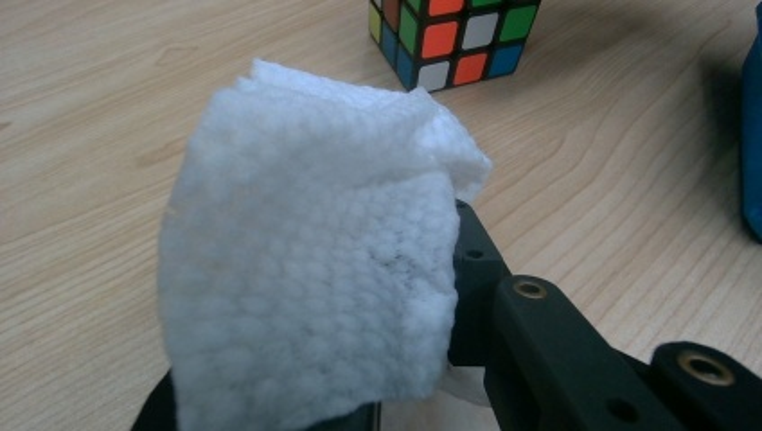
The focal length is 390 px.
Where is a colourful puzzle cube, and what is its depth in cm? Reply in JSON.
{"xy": [453, 38], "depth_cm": 15.9}
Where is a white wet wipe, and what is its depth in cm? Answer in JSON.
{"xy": [306, 261], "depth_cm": 6.2}
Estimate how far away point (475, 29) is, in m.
0.159
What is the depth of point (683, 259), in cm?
13.8
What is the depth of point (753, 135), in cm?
15.6
